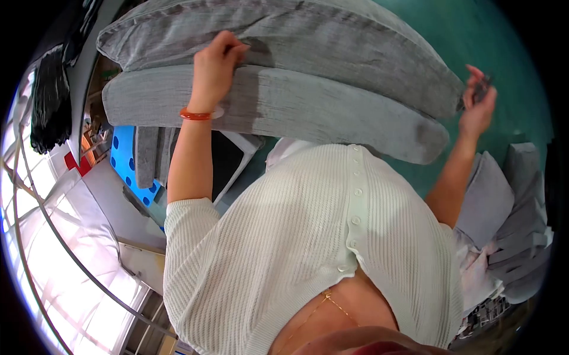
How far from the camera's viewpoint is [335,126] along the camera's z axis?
0.319 meters

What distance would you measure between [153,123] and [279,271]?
36.1cm

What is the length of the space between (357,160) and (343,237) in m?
0.135

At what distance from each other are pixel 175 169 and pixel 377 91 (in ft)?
1.281

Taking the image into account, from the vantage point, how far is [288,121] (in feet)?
1.021

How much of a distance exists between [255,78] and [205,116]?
3.88 inches

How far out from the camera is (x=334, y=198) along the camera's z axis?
207mm

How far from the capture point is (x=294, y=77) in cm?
25.3

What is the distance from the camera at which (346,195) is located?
8.25 inches

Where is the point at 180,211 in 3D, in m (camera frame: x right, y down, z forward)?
(-0.155, 0.040, 0.246)

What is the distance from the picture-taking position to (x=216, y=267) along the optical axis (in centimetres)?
16.5

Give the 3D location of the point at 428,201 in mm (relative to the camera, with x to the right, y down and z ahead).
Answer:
(317, 35, 299)

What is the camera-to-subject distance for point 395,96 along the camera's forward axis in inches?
11.04

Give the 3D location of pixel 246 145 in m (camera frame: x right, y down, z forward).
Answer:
(-0.216, -0.246, 1.090)

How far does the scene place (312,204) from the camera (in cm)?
20.5

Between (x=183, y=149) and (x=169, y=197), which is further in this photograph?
(x=169, y=197)

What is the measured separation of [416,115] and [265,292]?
1.372 ft

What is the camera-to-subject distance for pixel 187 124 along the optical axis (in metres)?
0.235

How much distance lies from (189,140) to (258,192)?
13.2cm
